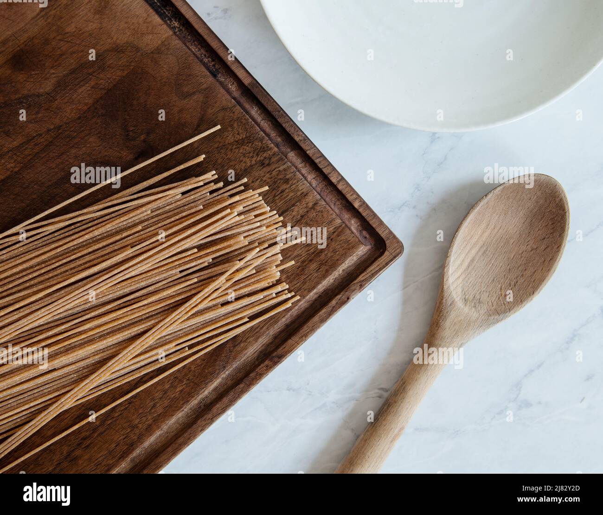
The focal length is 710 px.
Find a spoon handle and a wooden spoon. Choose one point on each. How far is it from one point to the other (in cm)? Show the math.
Spoon handle: pixel (389, 420), depth ≈ 39.0 cm
Wooden spoon: pixel (476, 294), depth ≈ 38.8 cm
Difference across the image ≈ 8.4 cm
Depth difference = 39.0 - 38.8 = 0.2 cm
Total distance = √(difference across the image² + depth difference²) = √(8.4² + 0.2²) = 8.4 cm
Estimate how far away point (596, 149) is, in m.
0.402
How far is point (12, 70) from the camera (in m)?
0.354
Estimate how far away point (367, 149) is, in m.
0.397
